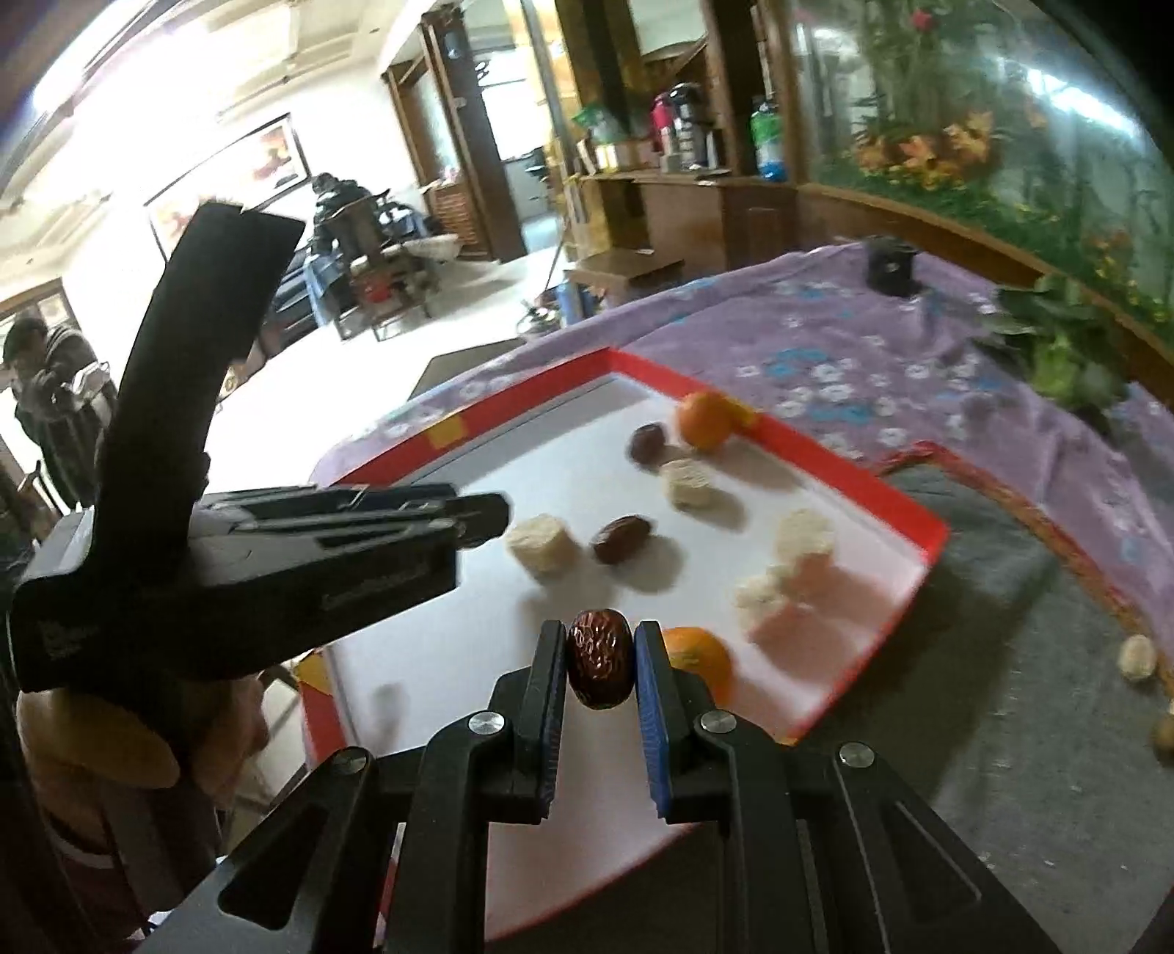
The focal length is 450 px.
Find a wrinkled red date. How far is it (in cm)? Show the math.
Pixel: (600, 668)
Edges: (597, 610), (604, 710)
Span in the image = sqrt((604 - 597)^2 + (710 - 610)^2) = 100 px
True span: about 2.6 cm
Distance from the camera = focal length * true span / span in the image = 450 * 2.6 / 100 = 11.7 cm
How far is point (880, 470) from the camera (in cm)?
21.8
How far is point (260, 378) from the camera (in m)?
2.930
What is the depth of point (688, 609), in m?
0.183
